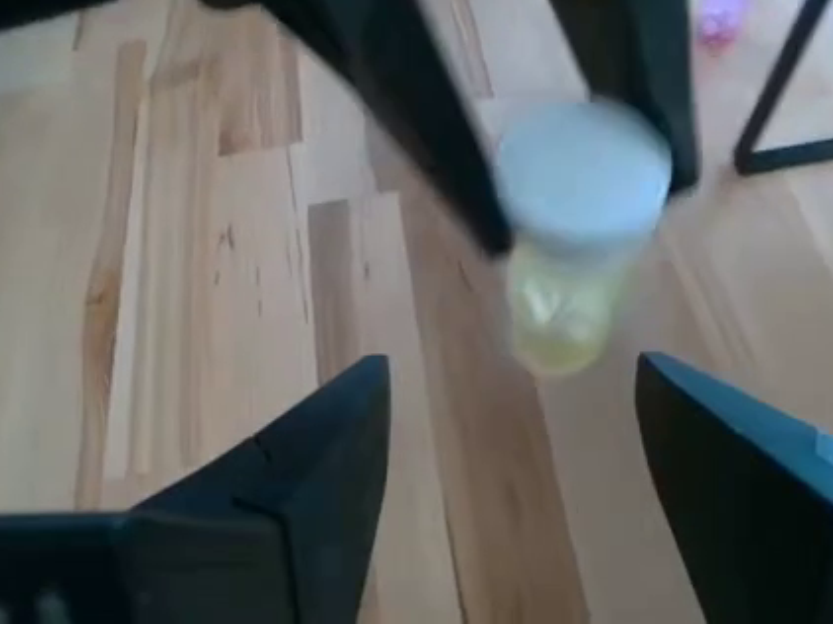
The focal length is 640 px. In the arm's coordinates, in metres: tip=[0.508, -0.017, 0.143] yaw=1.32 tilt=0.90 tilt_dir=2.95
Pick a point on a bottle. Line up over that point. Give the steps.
Bottle: at (571, 237)
Spot straight below the gripper: (525, 525)
Error right in the image ≈ 0.007 m
Error up in the image ≈ 0.013 m
Image right, in the arm's axes = (cos(yaw), sin(yaw)) = (cos(1.32), sin(1.32)) = (0.248, 0.969)
Image up, in the arm's axes = (-sin(yaw), cos(yaw)) = (-0.969, 0.248)
Move = error right * image right + error up * image up = 0.007 * (0.248, 0.969) + 0.013 * (-0.969, 0.248) = (-0.011, 0.010) m
Goal = tip + move = (0.508, -0.017) + (-0.011, 0.010) = (0.497, -0.007) m
Distance to move = sqrt((-0.011)^2 + 0.010^2) = 0.015 m
Lined up already (within 0.02 m)? 0.015 < 0.02, so yes
